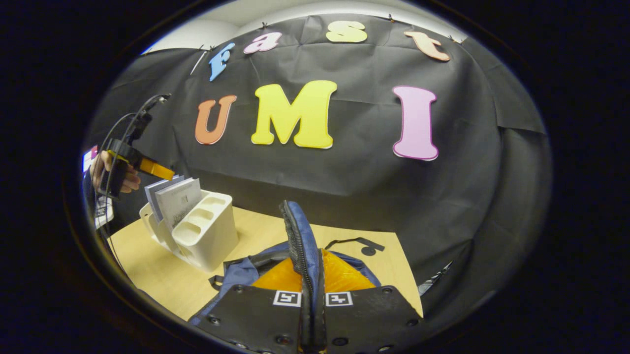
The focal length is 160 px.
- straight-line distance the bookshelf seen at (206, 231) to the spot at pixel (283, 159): 420 millimetres
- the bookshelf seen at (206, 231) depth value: 316 millimetres
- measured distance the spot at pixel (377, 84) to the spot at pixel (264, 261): 763 millimetres
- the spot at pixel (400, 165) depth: 488 millimetres
